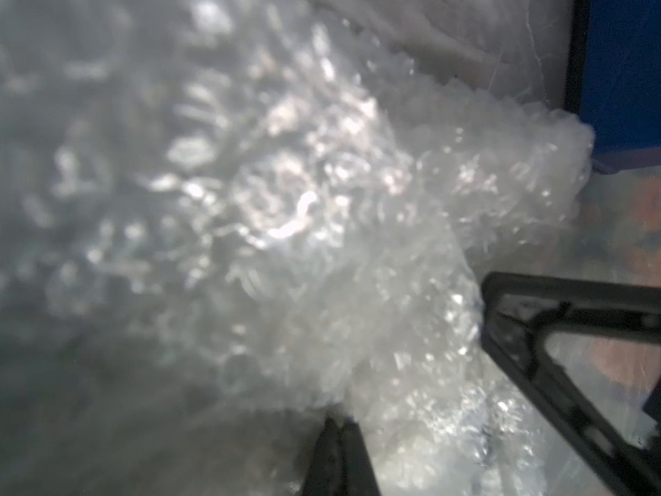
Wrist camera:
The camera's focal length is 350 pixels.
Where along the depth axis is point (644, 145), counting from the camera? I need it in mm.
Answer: 148
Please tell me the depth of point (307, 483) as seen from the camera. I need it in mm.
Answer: 74
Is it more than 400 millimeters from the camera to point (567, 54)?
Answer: No.
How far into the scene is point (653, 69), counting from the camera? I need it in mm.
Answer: 143
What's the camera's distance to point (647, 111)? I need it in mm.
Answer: 146
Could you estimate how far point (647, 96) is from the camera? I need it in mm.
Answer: 145
